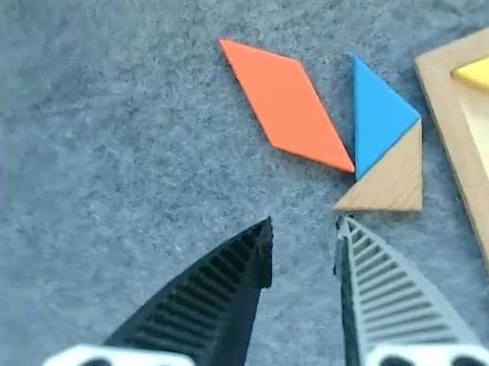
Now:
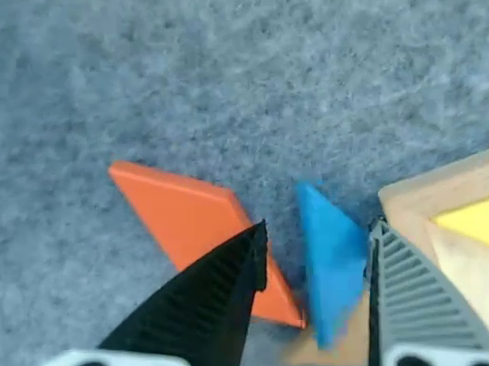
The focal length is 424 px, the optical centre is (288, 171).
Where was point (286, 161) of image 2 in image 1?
[343, 43]
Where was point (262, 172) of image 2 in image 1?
[325, 53]
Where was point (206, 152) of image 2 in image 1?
[286, 38]
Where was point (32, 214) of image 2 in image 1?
[156, 88]
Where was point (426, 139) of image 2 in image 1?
[448, 21]
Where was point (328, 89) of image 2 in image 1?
out of view
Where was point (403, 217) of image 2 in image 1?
[431, 71]
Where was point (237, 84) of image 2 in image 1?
out of view
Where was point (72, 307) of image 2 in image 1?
[170, 168]
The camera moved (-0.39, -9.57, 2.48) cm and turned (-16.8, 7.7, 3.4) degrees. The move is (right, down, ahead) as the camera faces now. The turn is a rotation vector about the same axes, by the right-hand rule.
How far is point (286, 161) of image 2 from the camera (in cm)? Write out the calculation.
Same point in image 1: (343, 43)
Lens distortion: small
With the camera's turn undone = (343, 43) rotated by (16.8, -7.7, -3.4) degrees = (276, -111)
Disparity in y = -111 - 161 = -272 px
Pixels from centre = -111 - 171 = -282 px
Depth = (focal length × move down - pixels from centre × move ahead) / disparity = (424 × (-9.57) - (-282) × 2.48) / (-272) = (-4057.68 - (-699.36)) / (-272) = -3358.32 / (-272) = 12.3 cm
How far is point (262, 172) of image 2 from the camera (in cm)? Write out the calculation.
Same point in image 1: (325, 53)
Lens distortion: small
With the camera's turn undone = (325, 53) rotated by (16.8, -7.7, -3.4) degrees = (257, -98)
Disparity in y = -98 - 172 = -270 px
Pixels from centre = -98 - 171 = -269 px
Depth = (focal length × move down - pixels from centre × move ahead) / disparity = (424 × (-9.57) - (-269) × 2.48) / (-270) = (-4057.68 - (-667.12)) / (-270) = -3390.56 / (-270) = 12.6 cm
